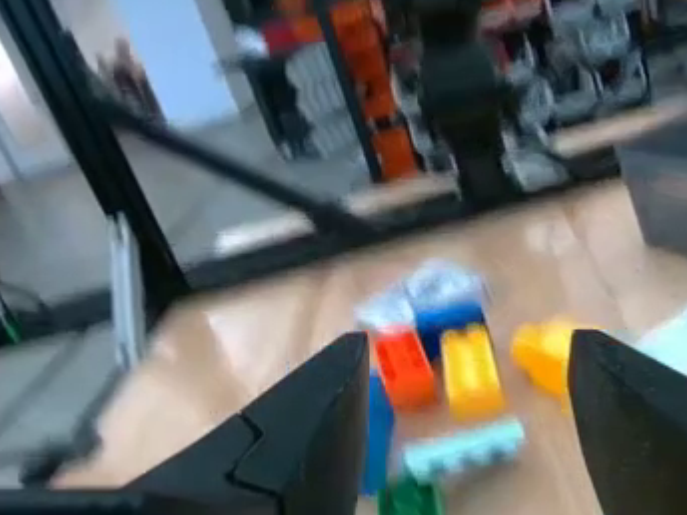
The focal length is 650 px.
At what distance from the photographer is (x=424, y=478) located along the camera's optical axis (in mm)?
321

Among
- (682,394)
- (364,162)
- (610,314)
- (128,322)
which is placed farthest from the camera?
(364,162)

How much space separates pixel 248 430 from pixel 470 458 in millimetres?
275

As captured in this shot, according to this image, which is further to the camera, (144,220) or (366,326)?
(144,220)

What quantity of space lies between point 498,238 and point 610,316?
7.10 inches

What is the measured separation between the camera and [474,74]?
0.573 m

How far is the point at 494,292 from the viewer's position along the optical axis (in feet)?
1.671

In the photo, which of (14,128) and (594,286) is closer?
(594,286)

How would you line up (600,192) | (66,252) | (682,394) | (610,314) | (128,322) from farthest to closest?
(66,252) > (128,322) > (600,192) > (610,314) > (682,394)

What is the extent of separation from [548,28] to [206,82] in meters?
3.760

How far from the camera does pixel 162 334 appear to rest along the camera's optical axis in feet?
2.197

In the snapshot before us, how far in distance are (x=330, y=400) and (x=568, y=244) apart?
0.498 meters

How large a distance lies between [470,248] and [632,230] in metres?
0.145

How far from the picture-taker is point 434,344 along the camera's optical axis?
1.466 ft

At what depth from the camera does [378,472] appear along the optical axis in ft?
1.206

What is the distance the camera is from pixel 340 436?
0.263ft

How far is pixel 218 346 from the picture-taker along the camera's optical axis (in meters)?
0.599

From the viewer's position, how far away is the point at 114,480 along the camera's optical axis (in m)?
0.466

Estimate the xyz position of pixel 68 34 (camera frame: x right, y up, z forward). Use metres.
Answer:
(-0.254, 0.208, 0.624)

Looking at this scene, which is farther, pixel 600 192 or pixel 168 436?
pixel 600 192

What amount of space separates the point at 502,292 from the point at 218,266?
34.6 centimetres

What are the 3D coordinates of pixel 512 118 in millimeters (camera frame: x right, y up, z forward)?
(171, 140, 638)

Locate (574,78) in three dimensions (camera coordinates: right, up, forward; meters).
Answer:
(0.770, 0.595, 2.079)
